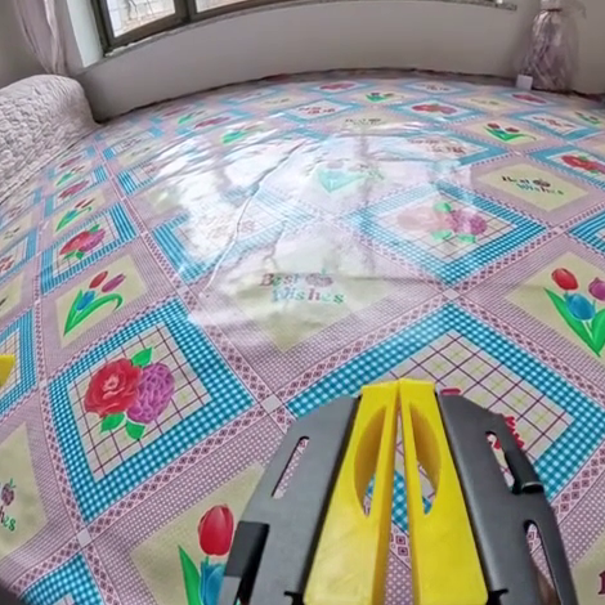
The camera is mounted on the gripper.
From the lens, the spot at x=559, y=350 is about 15.5 in away.
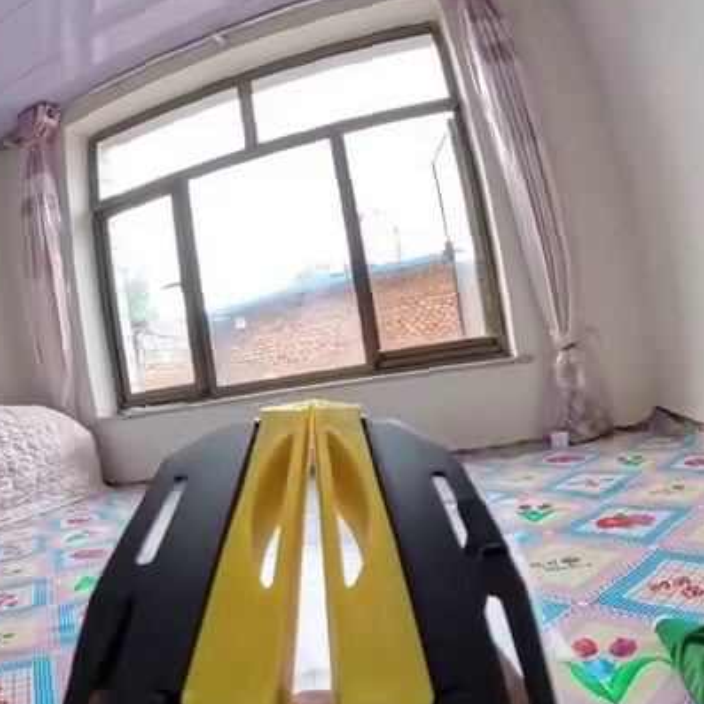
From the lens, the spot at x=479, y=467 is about 85.4 in away.
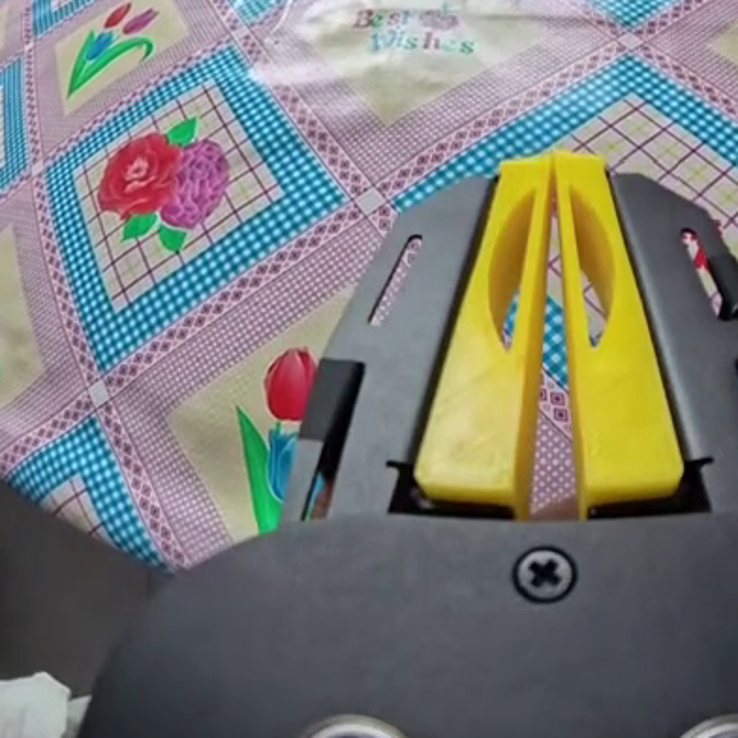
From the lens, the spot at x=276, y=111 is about 19.3 in away.
